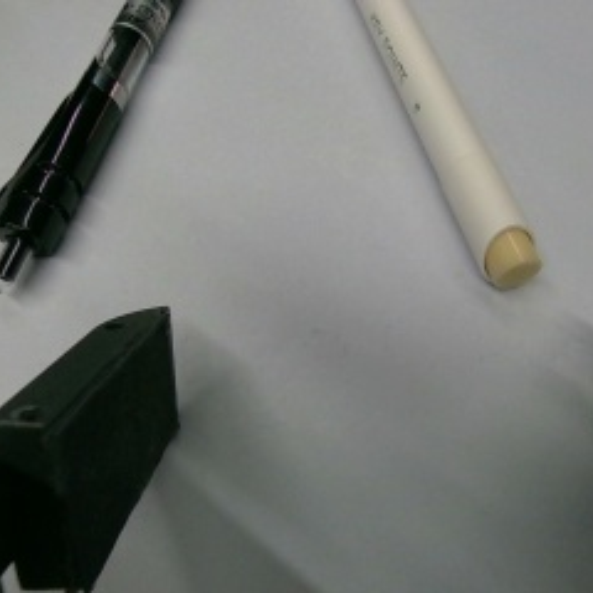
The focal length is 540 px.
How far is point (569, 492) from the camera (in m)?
0.10
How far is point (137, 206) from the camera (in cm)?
12.7
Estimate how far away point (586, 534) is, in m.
0.09
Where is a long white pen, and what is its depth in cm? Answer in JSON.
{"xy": [490, 216], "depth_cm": 11.1}
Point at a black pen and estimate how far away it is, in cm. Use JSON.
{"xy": [35, 203], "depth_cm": 11.5}
